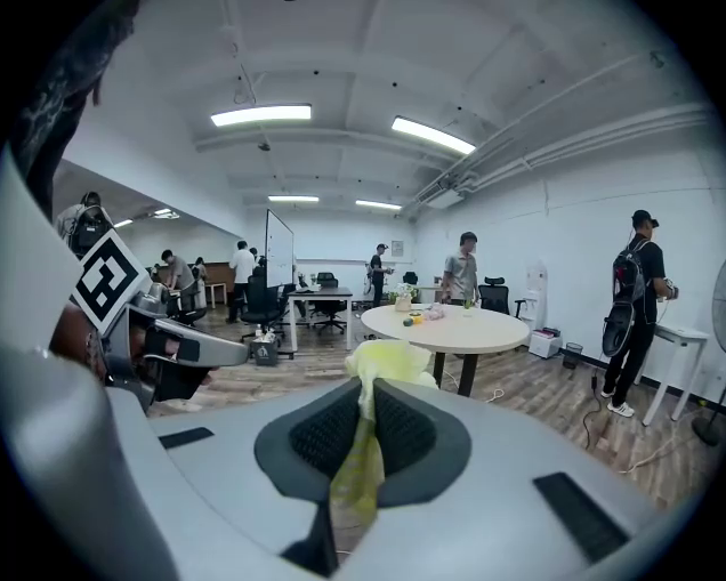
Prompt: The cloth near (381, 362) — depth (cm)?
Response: 11.4

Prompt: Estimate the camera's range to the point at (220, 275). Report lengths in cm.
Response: 474.4

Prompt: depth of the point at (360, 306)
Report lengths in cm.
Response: 528.2

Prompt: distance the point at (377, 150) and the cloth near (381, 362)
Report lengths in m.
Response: 3.906

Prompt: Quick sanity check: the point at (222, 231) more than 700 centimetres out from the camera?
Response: no

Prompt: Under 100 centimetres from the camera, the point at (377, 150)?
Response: no

